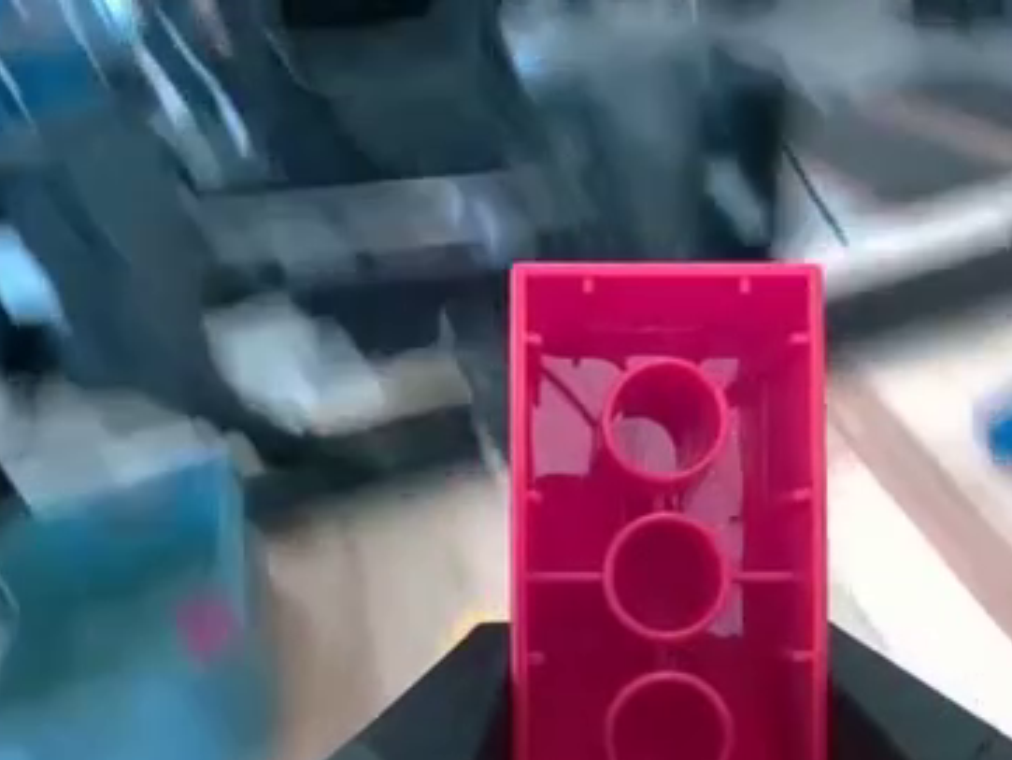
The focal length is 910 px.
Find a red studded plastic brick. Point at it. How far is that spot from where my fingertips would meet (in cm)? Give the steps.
Where the fingertips would meet: pixel (636, 668), depth ≈ 10.9 cm
Red studded plastic brick: pixel (668, 629), depth ≈ 9.8 cm
Forward = object depth − fingertip depth = 9.8 − 10.9 = -1.1 cm
Right of the fingertips ≈ 0.2 cm
Down from the fingertips ≈ -0.6 cm
Total distance = √(forward² + right² + down²) = √((-1.1)² + 0.2² + (-0.6)²) = 1.3 cm
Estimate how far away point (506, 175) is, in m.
0.203
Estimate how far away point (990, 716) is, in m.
0.337
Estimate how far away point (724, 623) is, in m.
0.100
